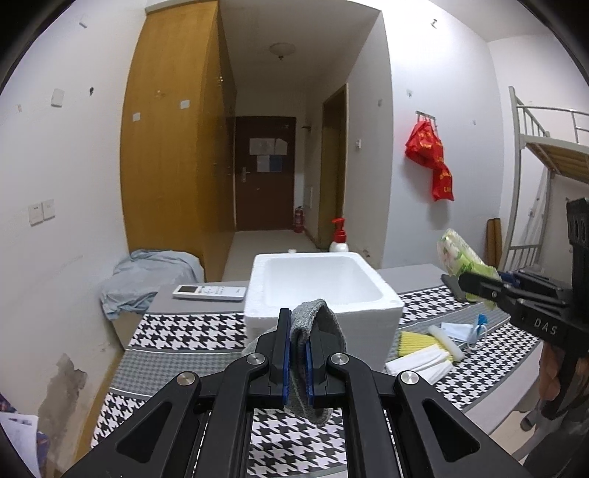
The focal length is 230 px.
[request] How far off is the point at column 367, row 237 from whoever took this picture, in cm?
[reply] 179.1 cm
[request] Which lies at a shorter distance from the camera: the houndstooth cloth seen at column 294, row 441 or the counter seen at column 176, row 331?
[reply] the houndstooth cloth
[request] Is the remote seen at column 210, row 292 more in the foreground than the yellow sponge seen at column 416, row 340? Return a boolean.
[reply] false
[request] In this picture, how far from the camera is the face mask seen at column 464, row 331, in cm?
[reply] 36.8 cm
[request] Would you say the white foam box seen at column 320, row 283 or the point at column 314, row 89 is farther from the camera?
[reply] the point at column 314, row 89
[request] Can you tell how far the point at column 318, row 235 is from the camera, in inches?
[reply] 122.2 in
